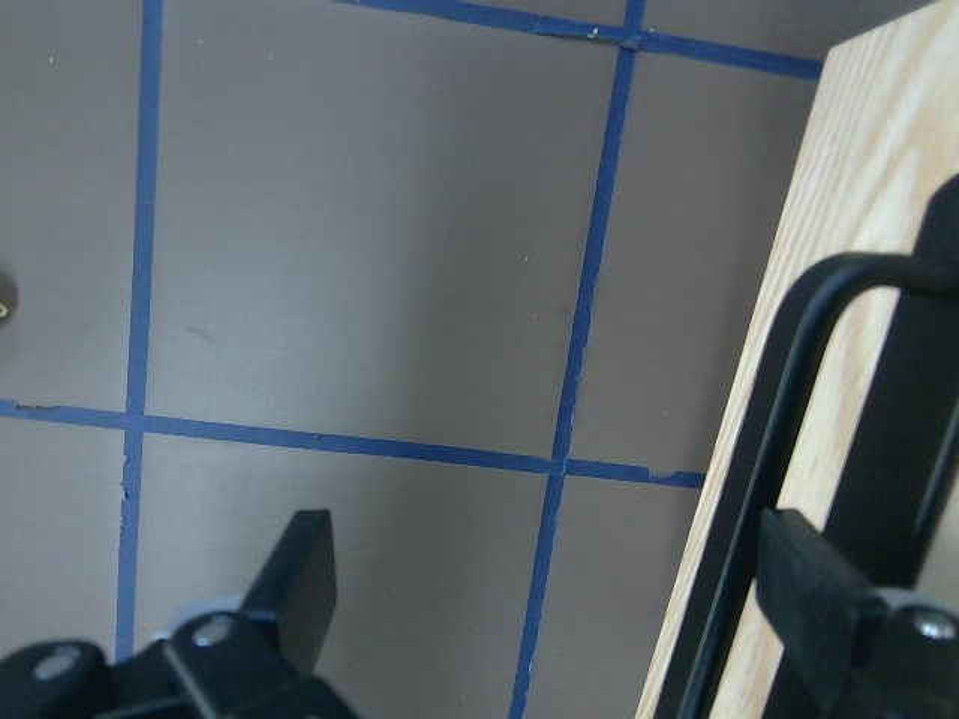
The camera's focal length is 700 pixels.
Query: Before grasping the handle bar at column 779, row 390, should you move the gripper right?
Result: Yes
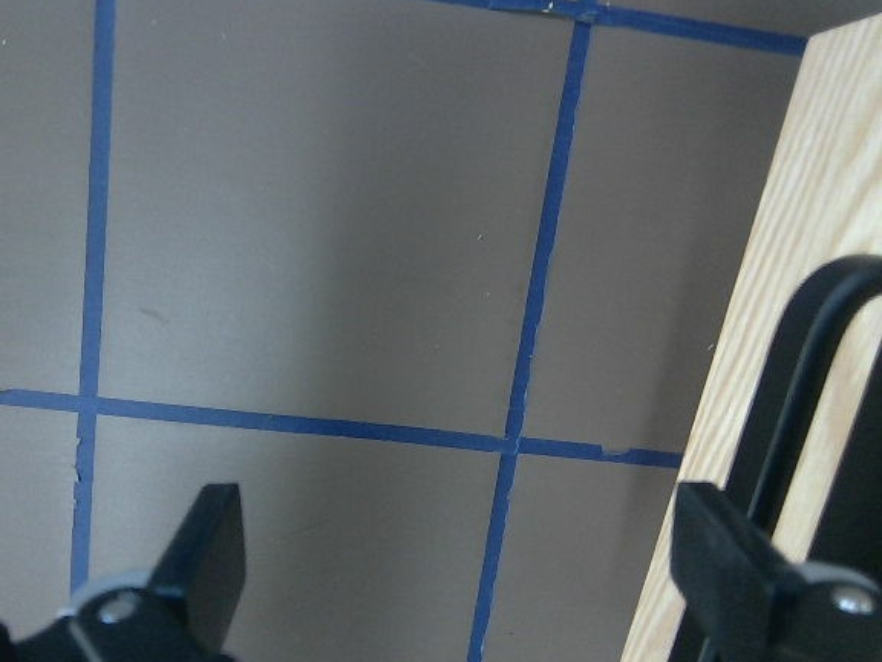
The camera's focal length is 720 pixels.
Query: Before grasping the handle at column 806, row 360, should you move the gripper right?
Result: Yes
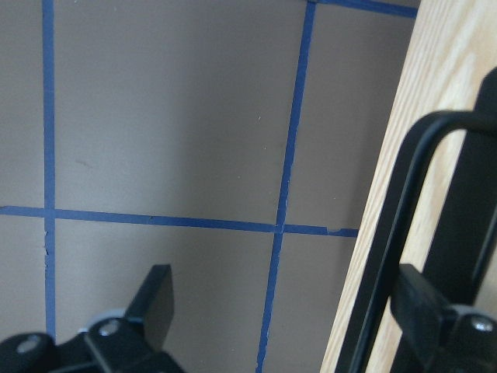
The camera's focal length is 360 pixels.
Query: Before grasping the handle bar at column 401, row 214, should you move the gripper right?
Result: Yes
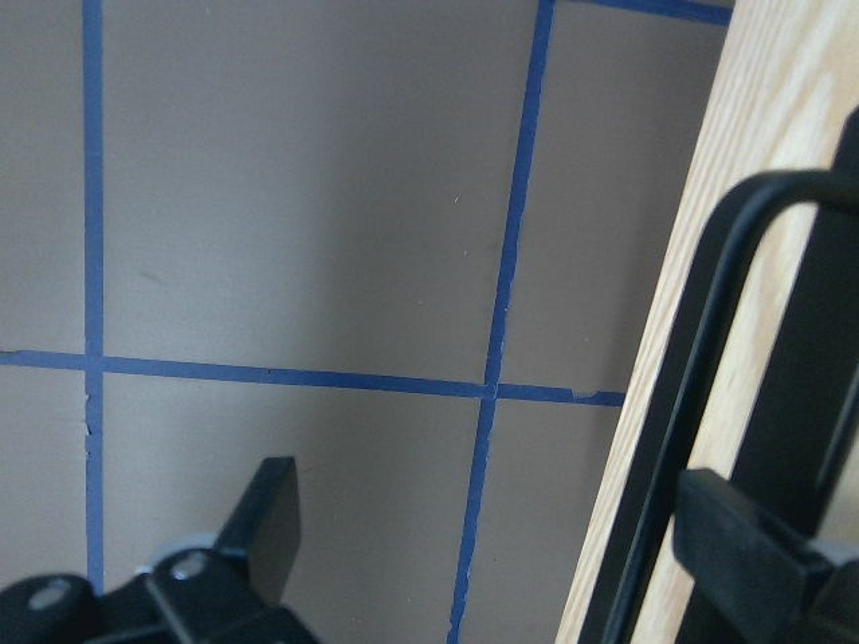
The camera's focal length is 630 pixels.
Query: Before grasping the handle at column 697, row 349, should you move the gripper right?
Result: Yes
